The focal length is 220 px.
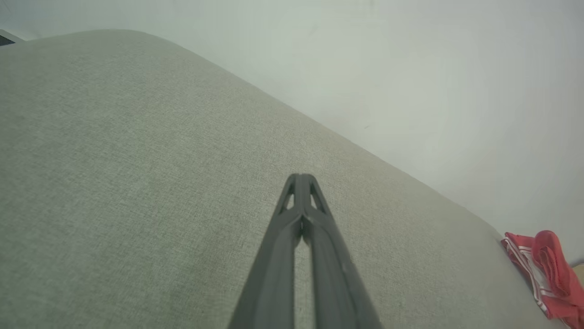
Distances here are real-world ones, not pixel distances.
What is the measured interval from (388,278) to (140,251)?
23.7 cm

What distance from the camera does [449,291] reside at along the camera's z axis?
0.277 metres

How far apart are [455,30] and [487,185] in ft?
1.762

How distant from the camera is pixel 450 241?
1.190 ft

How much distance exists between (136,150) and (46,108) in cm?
8.7

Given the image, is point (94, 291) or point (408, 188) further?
point (408, 188)

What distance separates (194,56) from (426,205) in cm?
53.1

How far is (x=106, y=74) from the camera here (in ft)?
0.825

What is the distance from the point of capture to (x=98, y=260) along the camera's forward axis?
0.449 ft

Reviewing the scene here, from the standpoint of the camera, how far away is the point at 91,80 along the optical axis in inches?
9.20

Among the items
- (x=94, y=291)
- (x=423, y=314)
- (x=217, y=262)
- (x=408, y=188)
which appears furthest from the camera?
(x=408, y=188)

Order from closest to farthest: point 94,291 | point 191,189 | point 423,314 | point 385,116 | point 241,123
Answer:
point 94,291 < point 191,189 < point 423,314 < point 241,123 < point 385,116

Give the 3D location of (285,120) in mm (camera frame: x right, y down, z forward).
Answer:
(-12, -91, 382)

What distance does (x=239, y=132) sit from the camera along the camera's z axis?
11.24 inches

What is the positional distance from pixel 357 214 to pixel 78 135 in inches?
11.82

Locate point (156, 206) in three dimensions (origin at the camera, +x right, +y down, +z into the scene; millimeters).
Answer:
(-110, 26, 175)

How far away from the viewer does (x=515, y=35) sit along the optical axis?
1.640ft

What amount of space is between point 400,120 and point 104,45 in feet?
2.232

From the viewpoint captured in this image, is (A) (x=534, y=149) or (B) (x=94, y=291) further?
(A) (x=534, y=149)

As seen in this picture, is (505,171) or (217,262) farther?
(505,171)

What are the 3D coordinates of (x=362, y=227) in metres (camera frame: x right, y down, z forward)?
(0.086, 0.066, 0.275)

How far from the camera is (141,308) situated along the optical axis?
13.5 centimetres

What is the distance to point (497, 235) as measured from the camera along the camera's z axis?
0.544 meters
